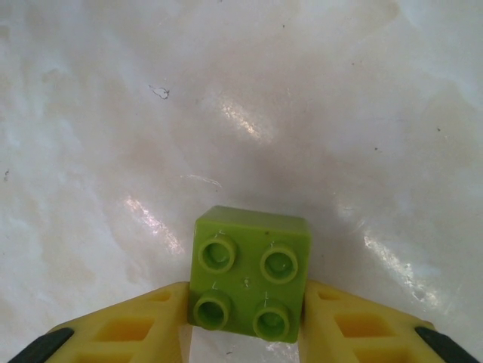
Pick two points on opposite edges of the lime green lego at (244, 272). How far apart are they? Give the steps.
Actual size ≈ 3.1 cm
Edge pixels: (192, 265), (305, 282)
Size in pixels = √((305 − 192)² + (282 − 265)²) = 114 px
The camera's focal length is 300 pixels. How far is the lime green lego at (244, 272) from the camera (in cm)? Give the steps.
Depth = focal length × actual size ÷ size in pixels = 300 × 3.1 ÷ 114 = 8.2 cm
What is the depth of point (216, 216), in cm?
8.5
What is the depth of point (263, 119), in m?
0.095
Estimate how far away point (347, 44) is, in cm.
8.8
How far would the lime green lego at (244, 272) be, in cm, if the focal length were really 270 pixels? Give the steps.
Depth = focal length × actual size ÷ size in pixels = 270 × 3.1 ÷ 114 = 7.3 cm
